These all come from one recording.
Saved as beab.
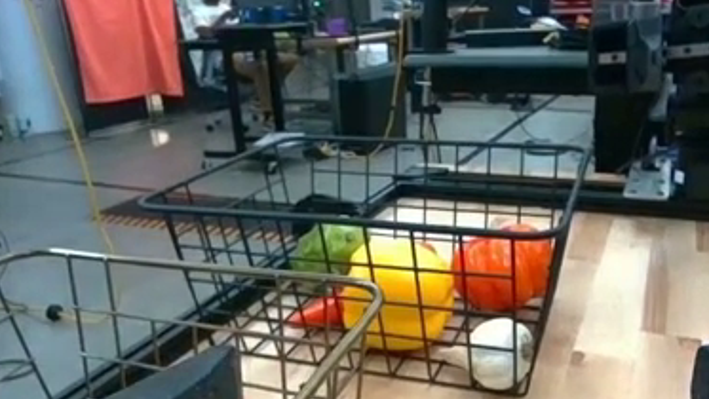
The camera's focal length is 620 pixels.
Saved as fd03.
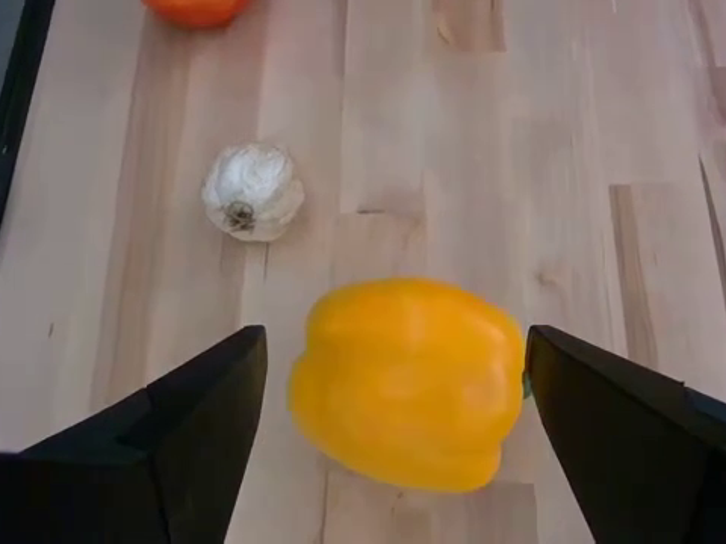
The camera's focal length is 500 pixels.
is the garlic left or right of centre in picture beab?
right
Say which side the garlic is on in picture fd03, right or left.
left
